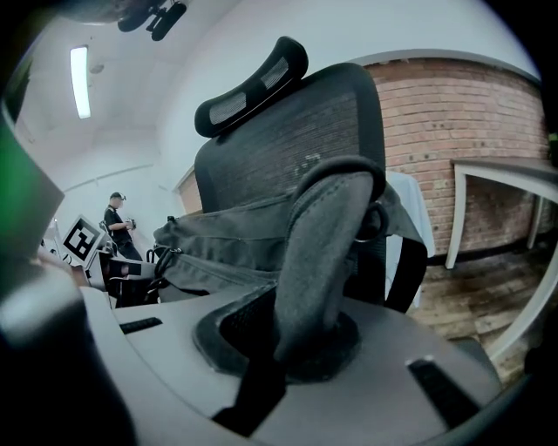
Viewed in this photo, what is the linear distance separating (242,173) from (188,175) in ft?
6.86

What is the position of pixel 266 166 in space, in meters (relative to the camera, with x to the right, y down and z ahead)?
(-0.029, -0.110, 0.252)

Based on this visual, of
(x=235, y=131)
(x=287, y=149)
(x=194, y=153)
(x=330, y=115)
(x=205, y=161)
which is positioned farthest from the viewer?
(x=194, y=153)

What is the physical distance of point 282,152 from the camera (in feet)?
0.76

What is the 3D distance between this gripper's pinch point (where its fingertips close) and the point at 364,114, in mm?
258

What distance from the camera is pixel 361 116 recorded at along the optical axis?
0.493 ft

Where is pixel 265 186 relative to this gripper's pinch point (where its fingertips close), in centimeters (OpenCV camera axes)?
(-2.3, -12.2, 15.1)

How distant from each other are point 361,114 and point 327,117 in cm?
5.5

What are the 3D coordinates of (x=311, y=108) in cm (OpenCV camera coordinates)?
(5.5, -20.1, 18.8)

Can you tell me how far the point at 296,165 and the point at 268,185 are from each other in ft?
0.21

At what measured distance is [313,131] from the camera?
195 mm

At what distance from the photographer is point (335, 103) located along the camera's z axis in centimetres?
16.5

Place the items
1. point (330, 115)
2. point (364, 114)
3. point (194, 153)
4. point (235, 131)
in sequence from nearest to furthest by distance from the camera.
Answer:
point (364, 114), point (330, 115), point (235, 131), point (194, 153)

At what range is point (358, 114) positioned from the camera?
0.15m

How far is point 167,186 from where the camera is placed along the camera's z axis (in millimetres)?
2114

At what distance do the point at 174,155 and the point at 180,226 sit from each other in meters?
2.32

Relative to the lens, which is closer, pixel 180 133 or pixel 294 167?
pixel 294 167

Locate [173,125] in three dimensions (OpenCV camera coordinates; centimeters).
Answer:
(-162.2, -146.7, 139.6)

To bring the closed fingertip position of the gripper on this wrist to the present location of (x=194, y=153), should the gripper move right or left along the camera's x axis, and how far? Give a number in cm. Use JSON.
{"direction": "left", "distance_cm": 105.3}

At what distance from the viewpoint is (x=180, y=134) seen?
4.513 feet

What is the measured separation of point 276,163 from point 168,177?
2935mm

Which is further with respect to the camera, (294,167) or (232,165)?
(232,165)

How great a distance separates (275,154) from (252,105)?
0.501 ft

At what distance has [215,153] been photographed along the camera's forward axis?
13.02 inches

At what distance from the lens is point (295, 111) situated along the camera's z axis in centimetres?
20.5

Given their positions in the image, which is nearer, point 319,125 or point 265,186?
point 319,125
